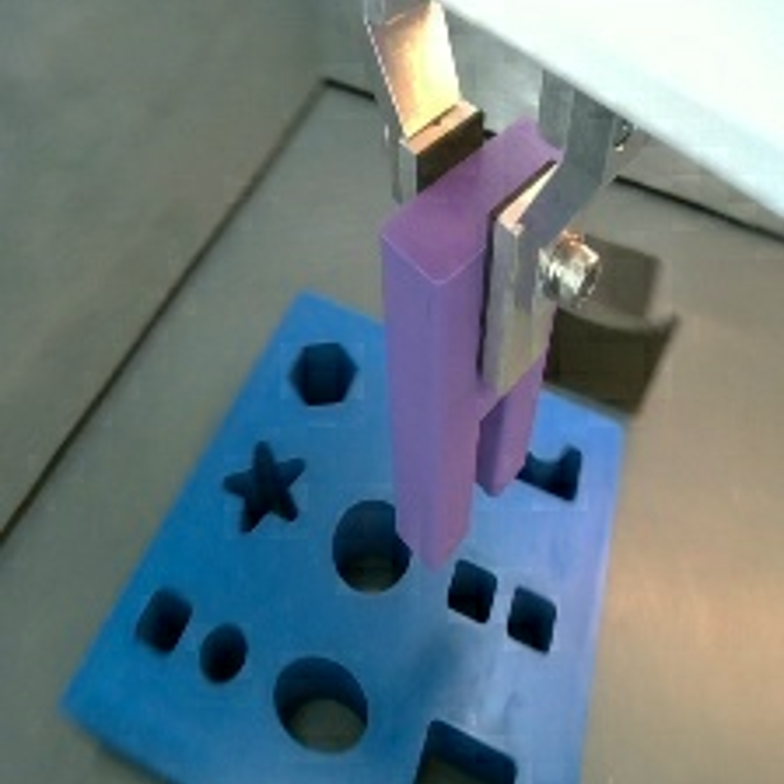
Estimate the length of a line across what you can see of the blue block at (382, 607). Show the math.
Physical size: about 22.6 cm
Edges: (165, 519), (586, 691)
Size in pixels = sqrt((586 - 165)^2 + (691 - 519)^2) = 455 px
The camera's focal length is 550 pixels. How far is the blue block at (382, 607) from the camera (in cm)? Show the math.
Distance = focal length * physical size / size in pixels = 550 * 22.6 / 455 = 27.3 cm
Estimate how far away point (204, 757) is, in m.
0.238
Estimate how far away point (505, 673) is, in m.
0.267
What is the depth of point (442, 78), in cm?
13.2
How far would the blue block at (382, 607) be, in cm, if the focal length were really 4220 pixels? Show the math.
Distance = focal length * physical size / size in pixels = 4220 * 22.6 / 455 = 209.6 cm
